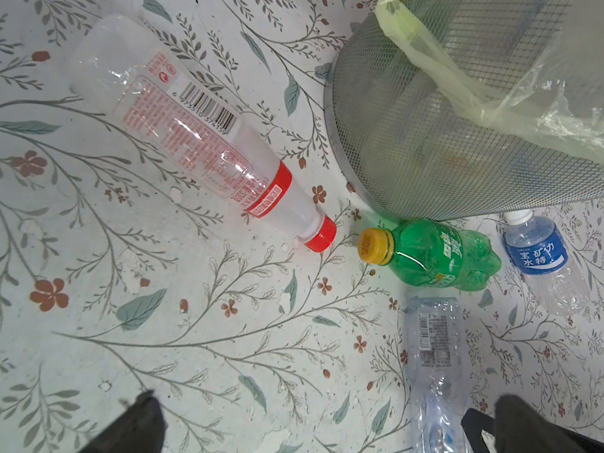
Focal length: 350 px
[request] To start with the leftmost of the two items in the image, which should the arm pick up, the white bottle at (127, 72) or the green bottle at (437, 256)?
[a] the white bottle
[b] the green bottle
[reply] [a]
[request] If the photo were flipped upside down, which of the green bottle at (437, 256) or the white bottle at (127, 72) would end up nearer the top edge?
[a] the white bottle
[b] the green bottle
[reply] [b]
[request] Between the green bottle at (437, 256) and the white bottle at (127, 72), which has the smaller pixel column number, counting from the image's left edge: the green bottle at (437, 256) or the white bottle at (127, 72)?
[a] the green bottle
[b] the white bottle
[reply] [b]
[request] Suppose a person claims the green bottle at (437, 256) is farther from the lens than the white bottle at (127, 72). Is that person wrong or right?
[a] right
[b] wrong
[reply] [a]
